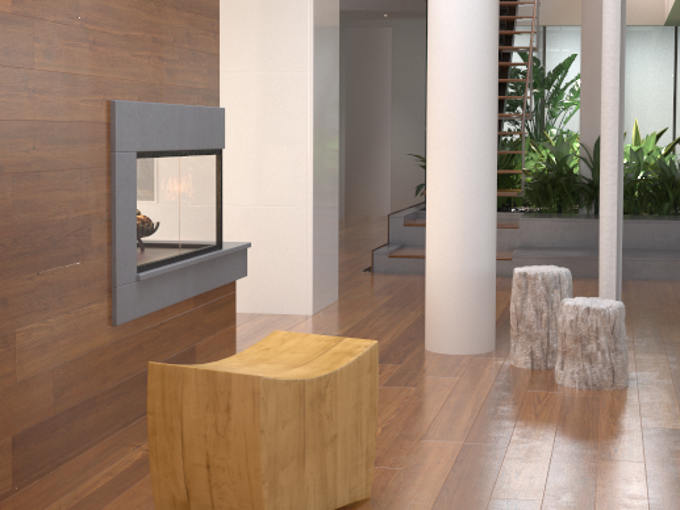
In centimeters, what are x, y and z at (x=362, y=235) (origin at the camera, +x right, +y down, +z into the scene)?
(22, -19, 1136)

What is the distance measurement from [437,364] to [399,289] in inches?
95.4

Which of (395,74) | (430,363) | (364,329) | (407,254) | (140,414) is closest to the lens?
(140,414)

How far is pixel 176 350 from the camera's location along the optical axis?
4.50 m

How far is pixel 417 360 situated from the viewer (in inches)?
203

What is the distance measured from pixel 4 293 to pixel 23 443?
441mm

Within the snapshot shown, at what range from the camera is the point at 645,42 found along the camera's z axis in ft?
43.1

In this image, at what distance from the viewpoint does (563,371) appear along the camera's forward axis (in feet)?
15.2

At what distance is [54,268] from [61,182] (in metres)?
0.26

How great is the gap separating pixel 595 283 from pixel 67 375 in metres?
4.85

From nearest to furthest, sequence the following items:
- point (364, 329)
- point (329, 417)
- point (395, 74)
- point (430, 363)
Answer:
point (329, 417) → point (430, 363) → point (364, 329) → point (395, 74)

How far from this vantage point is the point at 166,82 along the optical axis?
4.30 metres

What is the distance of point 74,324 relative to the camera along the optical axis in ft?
12.0

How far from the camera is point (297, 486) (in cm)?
293

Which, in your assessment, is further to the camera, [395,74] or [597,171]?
[395,74]

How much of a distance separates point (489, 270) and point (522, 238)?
349cm

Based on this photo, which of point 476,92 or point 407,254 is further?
point 407,254

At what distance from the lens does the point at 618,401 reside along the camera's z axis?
4.33m

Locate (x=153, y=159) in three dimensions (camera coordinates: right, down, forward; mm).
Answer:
(-658, -340, 4212)

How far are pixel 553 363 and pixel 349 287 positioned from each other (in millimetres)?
2837

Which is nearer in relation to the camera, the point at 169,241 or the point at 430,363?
the point at 169,241

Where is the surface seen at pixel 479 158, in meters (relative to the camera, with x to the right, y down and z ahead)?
(0.63, -0.43, 5.21)

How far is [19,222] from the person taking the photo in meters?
3.31
